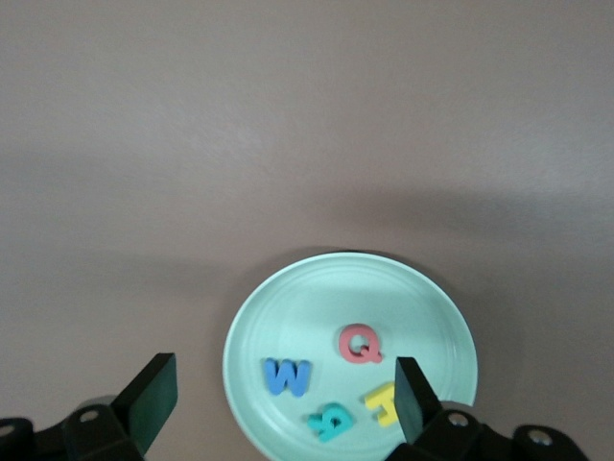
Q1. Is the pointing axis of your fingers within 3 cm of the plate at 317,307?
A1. Yes

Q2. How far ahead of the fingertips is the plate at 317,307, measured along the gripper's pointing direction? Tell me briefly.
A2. About 15 cm.

